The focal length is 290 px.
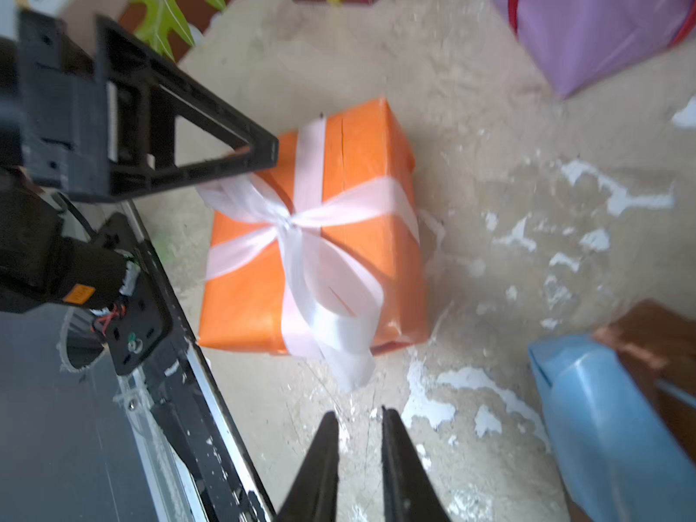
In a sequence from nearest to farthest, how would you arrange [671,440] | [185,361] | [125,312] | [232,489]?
1. [671,440]
2. [232,489]
3. [185,361]
4. [125,312]

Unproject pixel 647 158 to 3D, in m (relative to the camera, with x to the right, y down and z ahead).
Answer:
(0.194, -0.062, 0.182)

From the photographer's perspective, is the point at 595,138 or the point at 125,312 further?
the point at 125,312

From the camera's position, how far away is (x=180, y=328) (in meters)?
0.302

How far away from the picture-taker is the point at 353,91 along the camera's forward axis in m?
0.301

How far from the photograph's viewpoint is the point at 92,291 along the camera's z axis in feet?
0.996

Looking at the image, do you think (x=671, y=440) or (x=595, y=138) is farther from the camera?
(x=595, y=138)

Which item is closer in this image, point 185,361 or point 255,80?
point 185,361

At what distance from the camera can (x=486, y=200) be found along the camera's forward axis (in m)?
0.216

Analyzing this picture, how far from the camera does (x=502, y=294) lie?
7.64 inches

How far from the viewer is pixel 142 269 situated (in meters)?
0.337

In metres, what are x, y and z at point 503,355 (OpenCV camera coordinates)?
(0.100, 0.056, 0.184)

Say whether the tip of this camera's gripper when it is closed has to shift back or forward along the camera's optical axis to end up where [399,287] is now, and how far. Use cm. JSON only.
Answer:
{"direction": "forward", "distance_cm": 5.0}

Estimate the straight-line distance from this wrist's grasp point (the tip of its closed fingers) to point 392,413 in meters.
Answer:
0.013

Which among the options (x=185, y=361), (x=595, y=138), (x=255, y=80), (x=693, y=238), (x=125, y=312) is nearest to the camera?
(x=693, y=238)

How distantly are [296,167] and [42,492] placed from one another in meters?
0.404

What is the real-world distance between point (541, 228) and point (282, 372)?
0.722 feet

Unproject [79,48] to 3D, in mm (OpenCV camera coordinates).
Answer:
(-119, -88, 134)

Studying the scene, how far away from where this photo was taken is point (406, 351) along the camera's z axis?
8.21 inches

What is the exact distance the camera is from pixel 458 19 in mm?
274

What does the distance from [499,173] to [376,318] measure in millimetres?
155

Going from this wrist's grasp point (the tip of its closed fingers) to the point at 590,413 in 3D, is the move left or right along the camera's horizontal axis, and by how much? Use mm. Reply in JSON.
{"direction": "right", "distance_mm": 83}

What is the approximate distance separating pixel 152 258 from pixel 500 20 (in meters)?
0.425

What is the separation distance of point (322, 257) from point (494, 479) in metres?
0.157

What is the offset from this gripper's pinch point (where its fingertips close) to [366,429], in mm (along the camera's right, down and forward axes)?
(9, 60, 110)

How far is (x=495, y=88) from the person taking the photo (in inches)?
9.39

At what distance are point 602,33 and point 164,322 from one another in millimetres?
412
